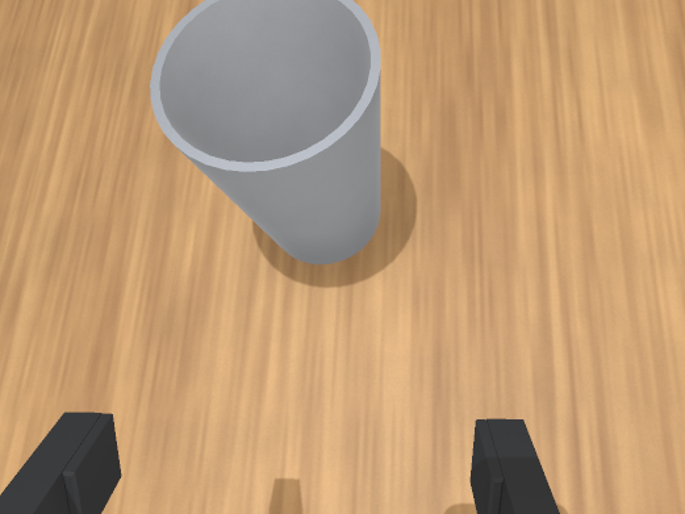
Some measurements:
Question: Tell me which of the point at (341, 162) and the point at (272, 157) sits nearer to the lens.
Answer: the point at (341, 162)

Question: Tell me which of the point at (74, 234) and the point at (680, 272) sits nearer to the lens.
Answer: the point at (680, 272)

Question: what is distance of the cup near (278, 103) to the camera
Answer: about 24.9 centimetres

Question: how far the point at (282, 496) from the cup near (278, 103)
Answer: about 15.0 centimetres

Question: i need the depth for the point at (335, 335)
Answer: about 26.1 centimetres

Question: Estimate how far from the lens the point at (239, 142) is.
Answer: about 24.7 centimetres

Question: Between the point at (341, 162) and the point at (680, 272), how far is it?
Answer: about 15.0 centimetres

